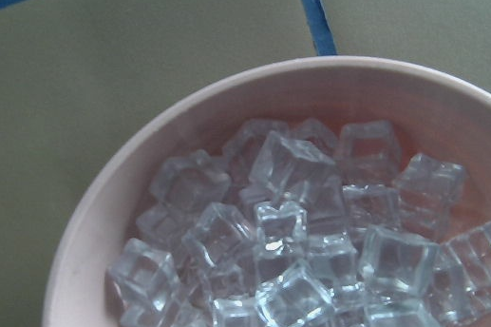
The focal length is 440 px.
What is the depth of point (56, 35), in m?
0.238
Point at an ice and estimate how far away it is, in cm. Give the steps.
Position in the image: (368, 155)
Edges: (335, 154), (400, 151)
Size in pixels = sqrt((400 - 335)^2 + (154 - 151)^2) = 65 px
Physical size: about 2.9 cm
Distance = focal length * physical size / size in pixels = 440 * 2.9 / 65 = 19.6 cm
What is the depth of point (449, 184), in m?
0.188
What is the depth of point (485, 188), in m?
0.183
